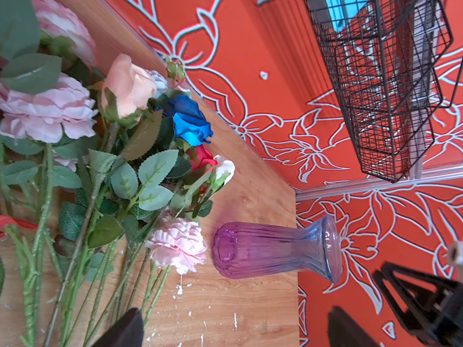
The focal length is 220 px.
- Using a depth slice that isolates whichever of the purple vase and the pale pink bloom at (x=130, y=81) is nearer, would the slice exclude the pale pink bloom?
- no
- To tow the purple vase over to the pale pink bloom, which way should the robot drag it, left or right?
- left
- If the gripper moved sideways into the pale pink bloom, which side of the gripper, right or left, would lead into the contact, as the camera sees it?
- left
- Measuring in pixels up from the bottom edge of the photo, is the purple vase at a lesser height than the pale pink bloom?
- yes
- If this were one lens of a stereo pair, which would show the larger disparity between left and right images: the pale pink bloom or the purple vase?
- the pale pink bloom
